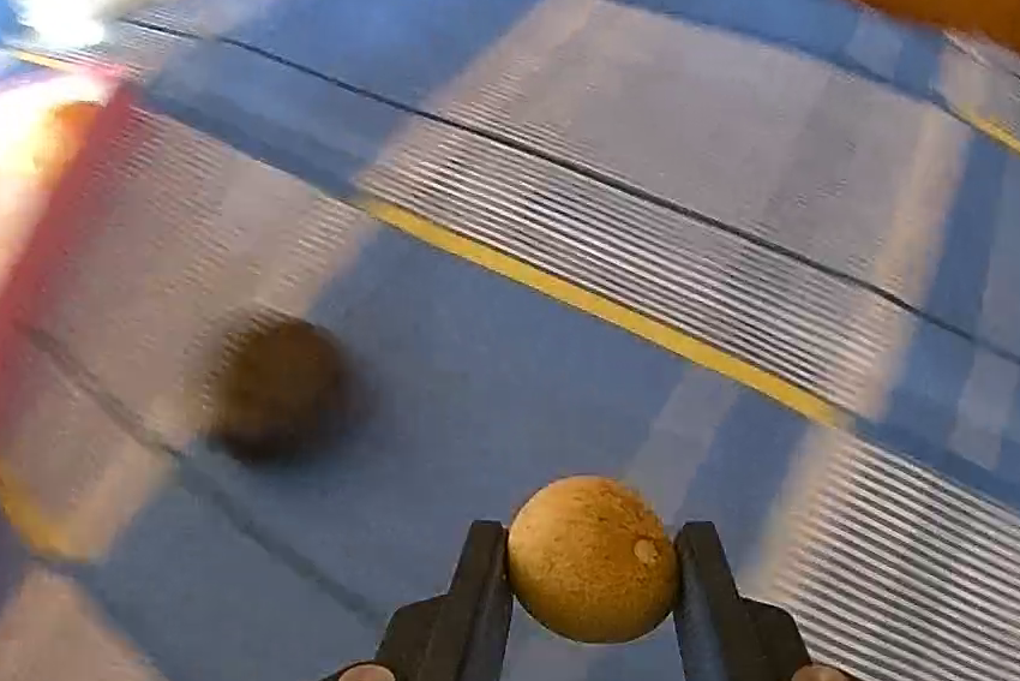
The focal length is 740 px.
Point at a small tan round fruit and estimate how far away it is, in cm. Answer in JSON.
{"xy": [593, 561], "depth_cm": 10.4}
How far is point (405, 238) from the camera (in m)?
0.240
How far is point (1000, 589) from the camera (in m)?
0.172
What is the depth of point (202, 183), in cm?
25.6
